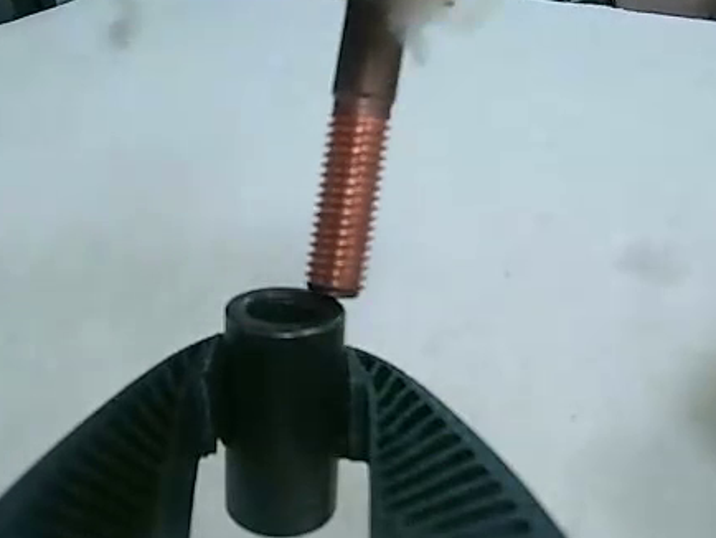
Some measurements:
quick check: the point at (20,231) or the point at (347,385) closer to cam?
the point at (347,385)
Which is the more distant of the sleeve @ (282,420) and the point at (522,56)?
the point at (522,56)
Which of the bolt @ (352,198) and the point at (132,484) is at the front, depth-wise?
the point at (132,484)
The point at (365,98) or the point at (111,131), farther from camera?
the point at (111,131)
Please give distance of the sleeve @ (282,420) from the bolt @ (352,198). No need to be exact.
36 mm
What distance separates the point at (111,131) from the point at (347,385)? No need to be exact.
286 mm
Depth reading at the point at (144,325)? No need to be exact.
234 mm
